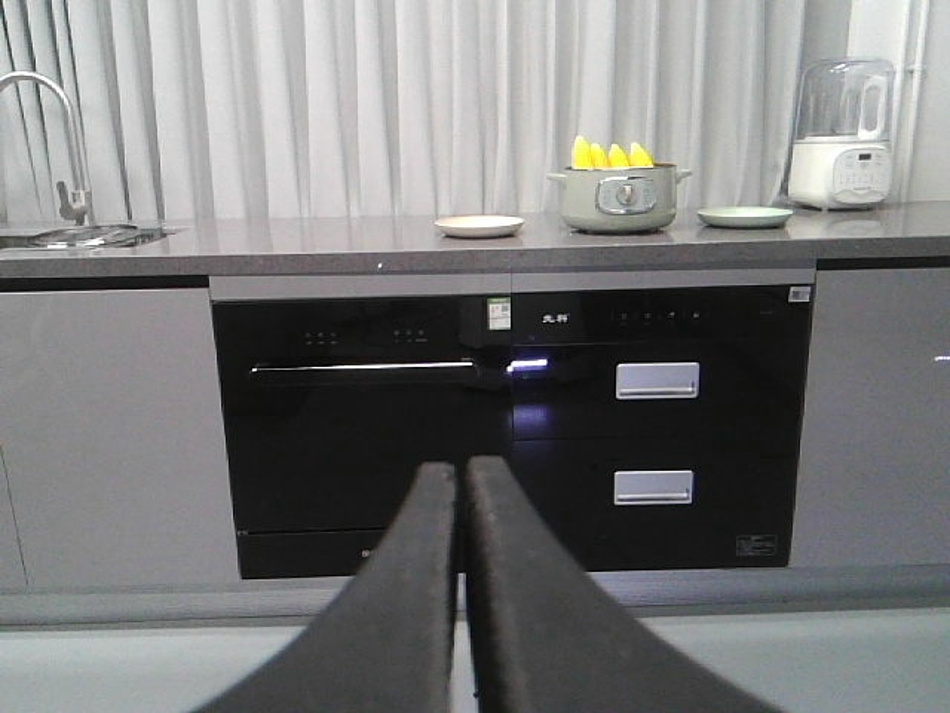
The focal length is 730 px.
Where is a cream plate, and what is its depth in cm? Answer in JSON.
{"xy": [480, 226], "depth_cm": 163.1}
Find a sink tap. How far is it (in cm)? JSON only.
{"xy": [79, 198], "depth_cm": 180.3}
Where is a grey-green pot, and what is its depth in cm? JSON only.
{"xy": [619, 199], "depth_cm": 147.1}
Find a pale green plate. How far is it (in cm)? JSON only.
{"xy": [744, 217], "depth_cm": 153.1}
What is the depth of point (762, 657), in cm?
148.0
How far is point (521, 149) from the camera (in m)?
1.975
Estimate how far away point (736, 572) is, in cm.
160.0
